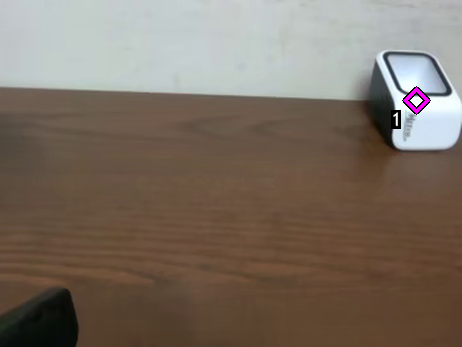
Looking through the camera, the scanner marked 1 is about 48 cm away.
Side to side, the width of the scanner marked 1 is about 12 cm.
